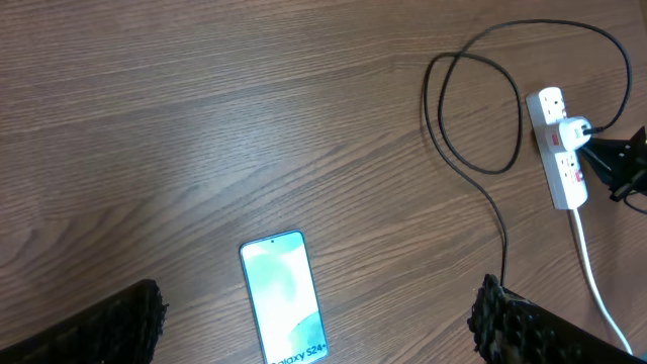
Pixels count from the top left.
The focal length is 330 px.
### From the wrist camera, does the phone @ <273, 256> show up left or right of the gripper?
left

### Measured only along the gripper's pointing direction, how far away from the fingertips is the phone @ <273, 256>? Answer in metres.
approx. 0.231 metres

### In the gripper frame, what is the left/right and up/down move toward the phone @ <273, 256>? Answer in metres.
left: 0.058 metres, down: 0.170 metres

